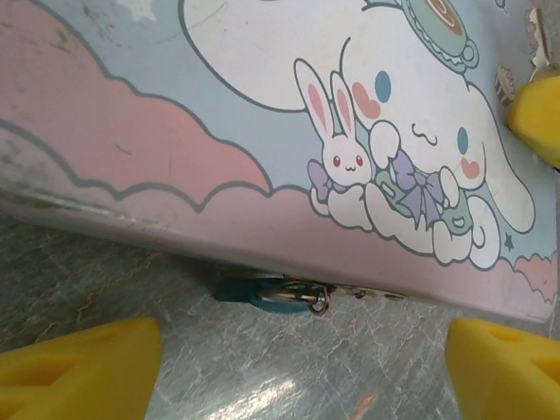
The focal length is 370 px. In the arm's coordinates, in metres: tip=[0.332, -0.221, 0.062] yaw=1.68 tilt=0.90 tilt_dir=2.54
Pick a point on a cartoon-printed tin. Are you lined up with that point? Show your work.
Cartoon-printed tin: pixel (295, 122)
Spot straight below the gripper: (214, 314)
Error right in the picture ≈ -0.020 m (measured in the arm's xy plane; from this camera angle, the point appears right of the landing spot)
Error up in the picture ≈ 0.043 m
Picture right, in the arm's axes = (cos(yaw), sin(yaw)) = (cos(1.68), sin(1.68)) = (-0.109, 0.994)
Picture up, in the arm's axes = (-sin(yaw), cos(yaw)) = (-0.994, -0.109)
Move = error right × picture right + error up × picture up = -0.020 × (-0.109, 0.994) + 0.043 × (-0.994, -0.109) = (-0.041, -0.025) m
Goal = tip + move = (0.332, -0.221) + (-0.041, -0.025) = (0.291, -0.246) m
Distance to move = √((-0.041)² + (-0.025)²) = 0.048 m
Lined up (within 0.02 m)? 0.048 ≥ 0.02, so no
